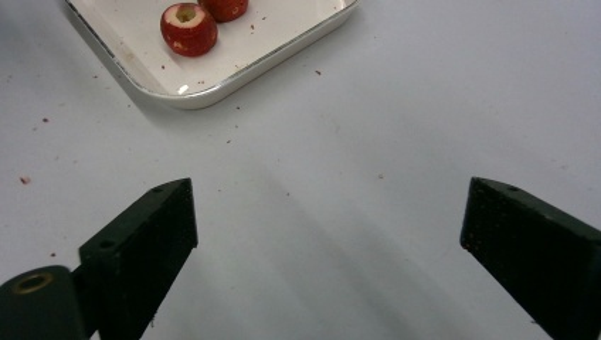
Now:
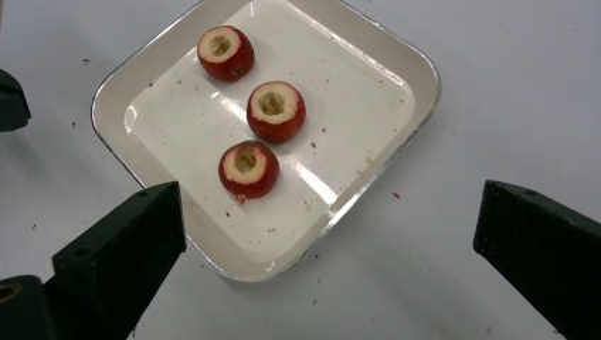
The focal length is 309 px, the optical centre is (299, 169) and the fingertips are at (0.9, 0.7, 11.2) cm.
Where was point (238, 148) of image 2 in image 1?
[182, 4]
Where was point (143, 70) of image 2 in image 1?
out of view
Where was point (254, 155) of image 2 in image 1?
[195, 12]
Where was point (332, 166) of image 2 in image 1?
[264, 44]
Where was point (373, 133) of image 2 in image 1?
[305, 26]
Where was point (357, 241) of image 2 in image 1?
[277, 101]
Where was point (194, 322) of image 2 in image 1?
[110, 147]
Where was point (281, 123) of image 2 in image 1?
out of view
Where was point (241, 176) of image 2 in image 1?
[179, 23]
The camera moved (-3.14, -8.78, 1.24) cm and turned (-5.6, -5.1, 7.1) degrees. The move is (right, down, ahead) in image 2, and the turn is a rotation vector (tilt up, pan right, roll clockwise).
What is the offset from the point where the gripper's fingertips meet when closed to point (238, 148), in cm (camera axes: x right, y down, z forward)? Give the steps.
Match in image 1: (182, 4)
Lens distortion: small
Without the rotation = (182, 4) rotated by (5.6, 5.1, -7.1) degrees = (185, -16)
Parallax in y = -16 - 148 = -164 px
Pixels from centre = -16 - 169 = -185 px
Depth = (focal length × move down - pixels from centre × move ahead) / parallax = (309 × (-8.78) - (-185) × 1.24) / (-164) = (-2713.02 - (-229.4)) / (-164) = -2483.62 / (-164) = 15.1 cm
Right of the camera = (x - centre x) × depth / focal length = (238 - 299) × 15.1 / 309 = -3.0 cm
Down from the camera = (y - centre y) × depth / focal length = (148 - 169) × 15.1 / 309 = -1.0 cm
From the fingertips = (right, down, depth) - fingertips = (-3.0, -1.0, 15.1) - (0.9, 0.7, 11.2) = (-3.9, -1.7, 3.9) cm
Between the fingers? no
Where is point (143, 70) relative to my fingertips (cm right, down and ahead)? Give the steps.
Match in image 1: out of view, so can't triangulate
Depth ≈ 18.6 cm
Right of the camera ≈ -9.5 cm
Down from the camera ≈ -6.1 cm
From the fingertips = (right, down, depth) - fingertips = (-9.5, -6.1, 18.6) - (0.9, 0.7, 11.2) = (-10.4, -6.8, 7.4) cm
Between the fingers? no
